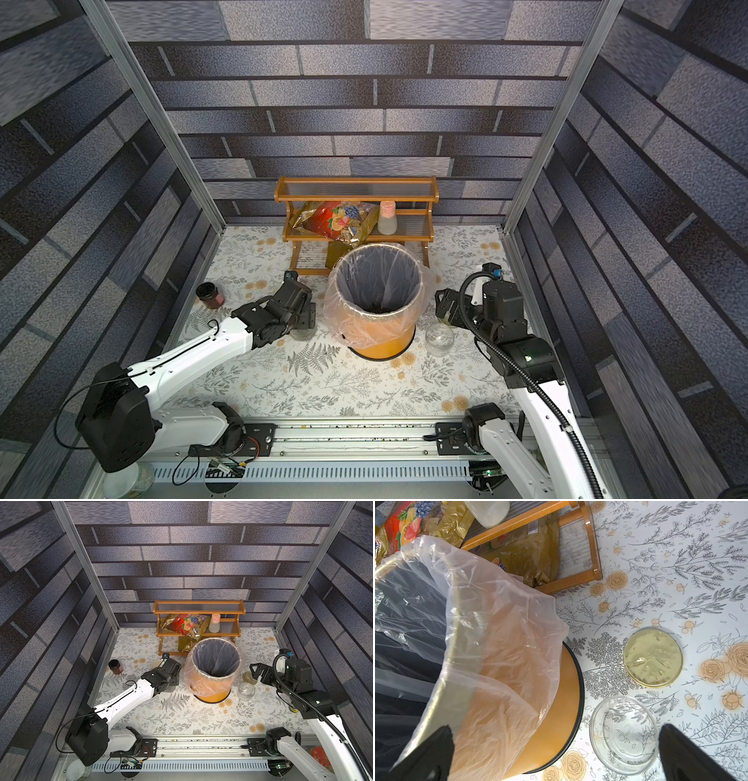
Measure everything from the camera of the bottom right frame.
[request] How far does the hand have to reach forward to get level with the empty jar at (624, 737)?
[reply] 14.1cm
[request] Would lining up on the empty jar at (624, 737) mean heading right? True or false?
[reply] true
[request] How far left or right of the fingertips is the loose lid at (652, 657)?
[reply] right by 14.9cm
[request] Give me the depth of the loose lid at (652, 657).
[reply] 32.1cm
